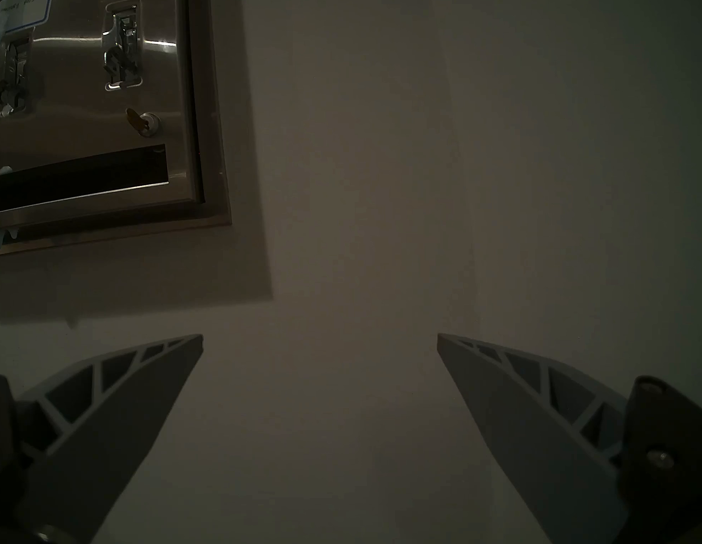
dist point (160,474) to point (565,179)?
[A] 556 millimetres [B] 815 millimetres [C] 1753 millimetres [D] 1195 millimetres
A
dist point (299,306) to point (612,87)?
[A] 454 millimetres [B] 246 millimetres [C] 133 millimetres [D] 72 millimetres
A
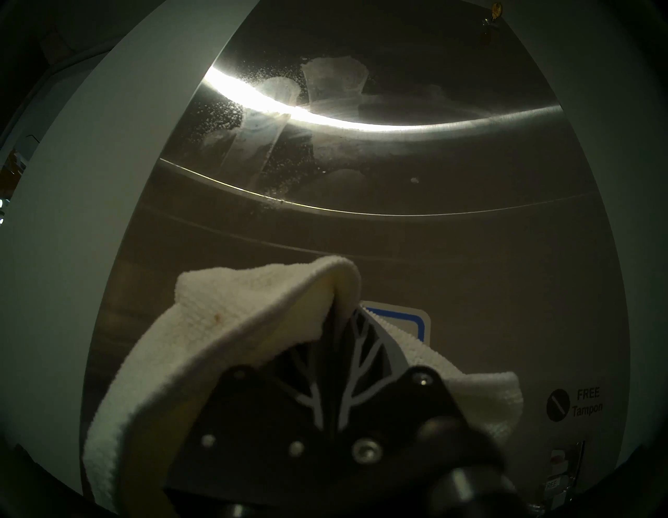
dist point (397,401) to point (406,387)?
6 millimetres
dist point (431,394) to point (216,489)?
[A] 12 millimetres [B] 57 millimetres [C] 27 millimetres
B
